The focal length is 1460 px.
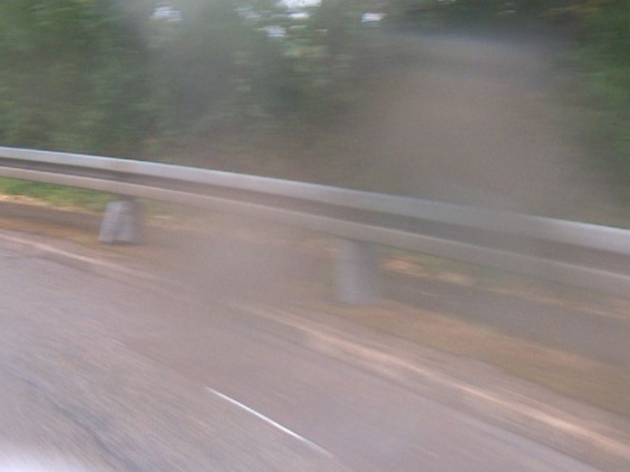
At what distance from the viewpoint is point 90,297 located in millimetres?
10947

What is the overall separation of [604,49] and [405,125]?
140 inches

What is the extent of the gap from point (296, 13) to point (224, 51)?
2.19 metres

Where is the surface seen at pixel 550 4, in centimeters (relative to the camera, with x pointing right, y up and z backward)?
(201, 190, -1277)

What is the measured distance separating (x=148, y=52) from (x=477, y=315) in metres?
11.3

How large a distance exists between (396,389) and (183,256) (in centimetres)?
455

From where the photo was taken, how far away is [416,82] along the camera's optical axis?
14.3 metres

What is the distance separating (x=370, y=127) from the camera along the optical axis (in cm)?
1531

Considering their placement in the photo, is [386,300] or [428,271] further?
[428,271]

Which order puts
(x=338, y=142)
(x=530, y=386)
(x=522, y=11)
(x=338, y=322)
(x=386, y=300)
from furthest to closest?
1. (x=338, y=142)
2. (x=522, y=11)
3. (x=386, y=300)
4. (x=338, y=322)
5. (x=530, y=386)

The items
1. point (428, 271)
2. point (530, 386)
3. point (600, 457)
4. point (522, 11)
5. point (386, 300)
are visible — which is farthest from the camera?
point (522, 11)

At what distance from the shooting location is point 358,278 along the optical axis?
9553 millimetres

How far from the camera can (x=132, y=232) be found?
42.7 feet

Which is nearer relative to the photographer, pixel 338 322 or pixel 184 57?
pixel 338 322

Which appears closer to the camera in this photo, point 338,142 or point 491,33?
point 491,33

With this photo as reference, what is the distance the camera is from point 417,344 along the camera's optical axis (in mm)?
8286

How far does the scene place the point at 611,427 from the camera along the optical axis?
637 centimetres

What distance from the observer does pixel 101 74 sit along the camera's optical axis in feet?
69.9

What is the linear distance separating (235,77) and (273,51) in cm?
71

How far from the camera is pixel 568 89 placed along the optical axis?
11734 mm

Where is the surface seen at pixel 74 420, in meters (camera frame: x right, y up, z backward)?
(-1.15, -0.84, -6.99)

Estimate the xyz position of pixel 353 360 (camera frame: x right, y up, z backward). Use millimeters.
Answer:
(206, -660, -8328)

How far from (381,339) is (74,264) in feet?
15.8
